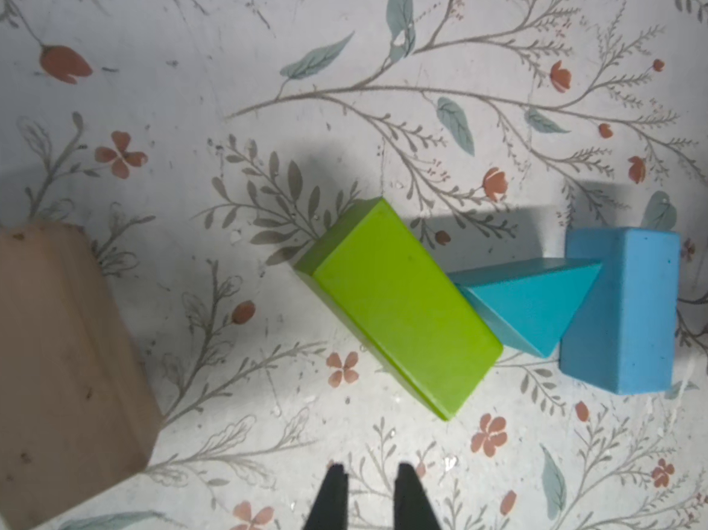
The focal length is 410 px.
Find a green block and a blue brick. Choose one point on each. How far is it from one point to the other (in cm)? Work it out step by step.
Green block: at (370, 271), depth ≈ 11.1 cm
Blue brick: at (619, 336), depth ≈ 14.4 cm
Difference across the image ≈ 9.1 cm
Depth difference = 14.4 − 11.1 = 3.3 cm
Total distance = √(difference across the image² + depth difference²) = √(9.1² + 3.3²) = 9.7 cm
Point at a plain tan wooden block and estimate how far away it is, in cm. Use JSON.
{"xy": [4, 306], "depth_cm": 8.5}
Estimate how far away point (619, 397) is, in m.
0.182
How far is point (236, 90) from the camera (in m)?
0.124
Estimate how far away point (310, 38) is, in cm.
13.1
